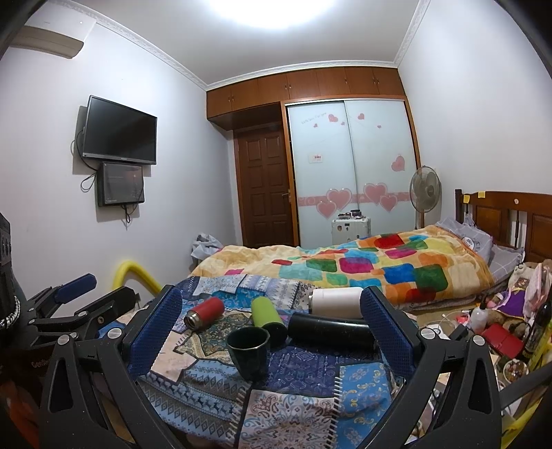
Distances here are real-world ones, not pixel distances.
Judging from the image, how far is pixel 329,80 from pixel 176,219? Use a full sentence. Taking depth into account, pixel 329,80 and pixel 176,219 are 2.33 meters apart.
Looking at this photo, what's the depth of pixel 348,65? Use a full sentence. The depth of pixel 348,65 is 1.91 meters.
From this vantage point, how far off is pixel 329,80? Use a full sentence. The camera depth at pixel 329,80 is 2.03 meters.
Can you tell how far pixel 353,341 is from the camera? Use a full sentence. The z-distance from the camera to pixel 353,341 is 0.35 meters.
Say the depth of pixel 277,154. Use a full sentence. The distance from the camera to pixel 277,154 is 2.94 meters.
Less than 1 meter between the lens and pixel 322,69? no
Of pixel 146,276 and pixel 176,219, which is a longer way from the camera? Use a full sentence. Given pixel 146,276 and pixel 176,219, the farther one from the lens is pixel 176,219.
